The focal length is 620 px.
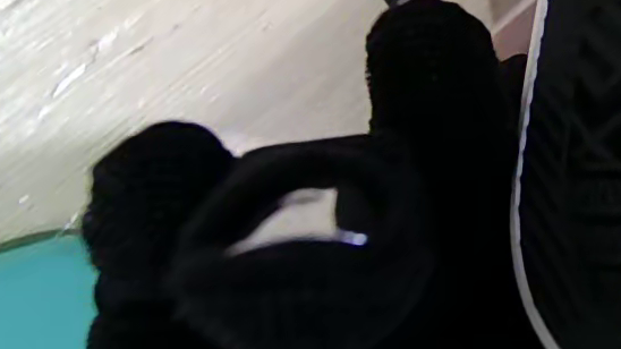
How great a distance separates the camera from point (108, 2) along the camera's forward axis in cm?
20.7

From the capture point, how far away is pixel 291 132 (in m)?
0.400

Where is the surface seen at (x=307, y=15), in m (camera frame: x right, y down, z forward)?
(0.000, -0.072, 0.287)

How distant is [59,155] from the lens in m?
0.263

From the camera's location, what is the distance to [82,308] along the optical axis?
28.5cm

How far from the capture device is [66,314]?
0.281 meters

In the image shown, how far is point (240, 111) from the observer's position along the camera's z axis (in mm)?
330

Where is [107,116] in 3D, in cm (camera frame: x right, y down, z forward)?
(-7.3, -2.3, 26.1)

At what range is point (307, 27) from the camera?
0.976 ft

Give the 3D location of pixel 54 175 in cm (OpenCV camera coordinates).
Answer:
(-9.3, -0.1, 27.4)

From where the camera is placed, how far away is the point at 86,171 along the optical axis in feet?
0.941

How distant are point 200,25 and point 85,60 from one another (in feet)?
0.135

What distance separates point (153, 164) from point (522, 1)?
1.443 ft

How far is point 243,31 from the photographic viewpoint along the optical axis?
26.7cm
